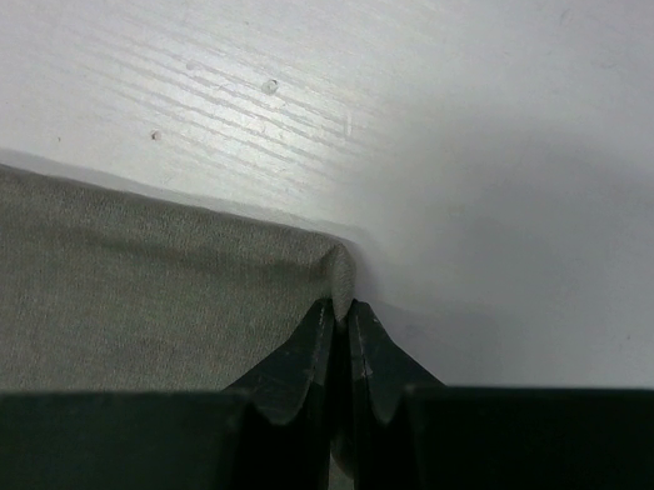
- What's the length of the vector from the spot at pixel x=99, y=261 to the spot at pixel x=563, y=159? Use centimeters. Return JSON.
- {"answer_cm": 14.2}
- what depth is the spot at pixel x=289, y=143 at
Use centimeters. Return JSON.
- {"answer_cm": 14.7}
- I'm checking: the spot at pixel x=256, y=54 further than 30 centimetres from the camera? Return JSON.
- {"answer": false}
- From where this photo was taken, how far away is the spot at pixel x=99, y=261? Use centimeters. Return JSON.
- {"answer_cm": 15.2}
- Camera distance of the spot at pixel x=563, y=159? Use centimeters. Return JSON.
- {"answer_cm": 14.1}
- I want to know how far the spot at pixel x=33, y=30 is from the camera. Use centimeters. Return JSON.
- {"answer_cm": 14.7}
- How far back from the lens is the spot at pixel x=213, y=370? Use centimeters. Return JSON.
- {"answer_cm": 15.7}
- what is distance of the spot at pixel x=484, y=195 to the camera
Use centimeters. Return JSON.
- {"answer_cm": 14.4}
